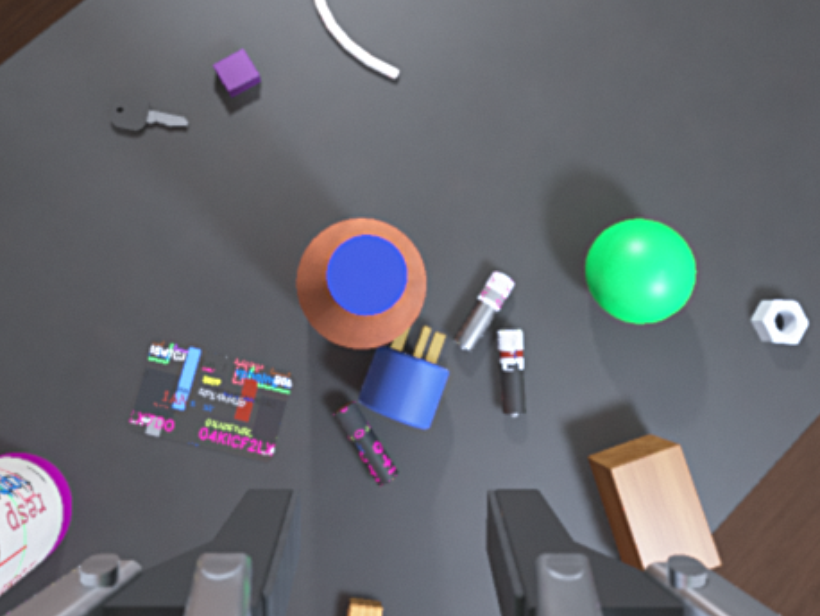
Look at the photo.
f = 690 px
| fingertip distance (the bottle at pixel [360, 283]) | 147 millimeters |
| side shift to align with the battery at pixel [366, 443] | 17 millimeters to the left |
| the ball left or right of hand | right |
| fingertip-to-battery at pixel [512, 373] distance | 314 millimeters |
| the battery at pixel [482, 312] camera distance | 417 millimeters |
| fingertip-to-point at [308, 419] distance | 315 millimeters |
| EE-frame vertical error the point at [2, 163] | 47 millimeters up |
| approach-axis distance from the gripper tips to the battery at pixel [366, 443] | 278 millimeters |
